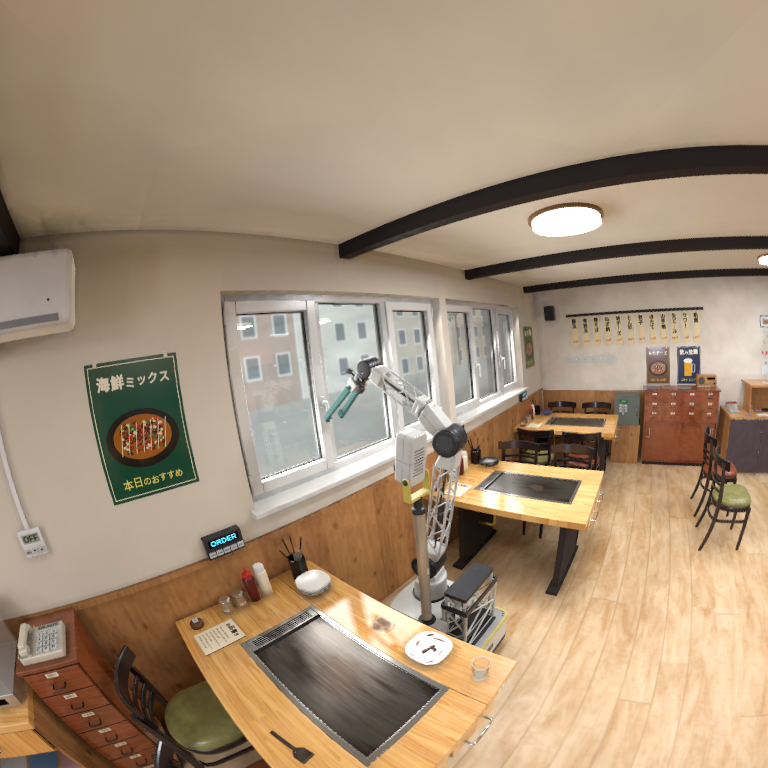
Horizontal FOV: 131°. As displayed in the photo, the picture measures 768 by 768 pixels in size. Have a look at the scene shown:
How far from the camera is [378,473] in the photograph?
84.71 inches

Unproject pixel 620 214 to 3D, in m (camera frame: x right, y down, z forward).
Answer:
(1.353, -0.970, 1.406)

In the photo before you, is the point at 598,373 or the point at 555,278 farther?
the point at 598,373

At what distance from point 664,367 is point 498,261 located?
3.043m

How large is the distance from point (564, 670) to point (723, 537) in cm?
203.8

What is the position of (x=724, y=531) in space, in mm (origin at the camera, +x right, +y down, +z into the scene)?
(3090, 1339, 1676)

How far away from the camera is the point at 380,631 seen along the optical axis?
1.113 m

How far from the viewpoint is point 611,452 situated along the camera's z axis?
3.809 m

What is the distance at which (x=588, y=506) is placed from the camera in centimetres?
178.6

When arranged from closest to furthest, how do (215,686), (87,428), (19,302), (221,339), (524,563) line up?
(19,302)
(215,686)
(87,428)
(221,339)
(524,563)

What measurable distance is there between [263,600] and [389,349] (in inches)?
69.67

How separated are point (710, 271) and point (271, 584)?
5.174 metres

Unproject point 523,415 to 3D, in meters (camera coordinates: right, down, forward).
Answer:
(1.837, 0.415, 4.134)

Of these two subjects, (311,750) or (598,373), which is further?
(598,373)

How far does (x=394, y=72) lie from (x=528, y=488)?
2.498 metres

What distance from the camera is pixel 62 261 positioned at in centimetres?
71.0

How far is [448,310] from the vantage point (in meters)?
2.905

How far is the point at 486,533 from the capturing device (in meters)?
2.749

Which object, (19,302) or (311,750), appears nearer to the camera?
(311,750)

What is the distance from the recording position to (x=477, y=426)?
3171 millimetres

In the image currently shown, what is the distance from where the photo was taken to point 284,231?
60.58 inches

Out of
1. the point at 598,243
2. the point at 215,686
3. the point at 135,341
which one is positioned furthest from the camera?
the point at 598,243

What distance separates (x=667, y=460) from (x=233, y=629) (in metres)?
4.920
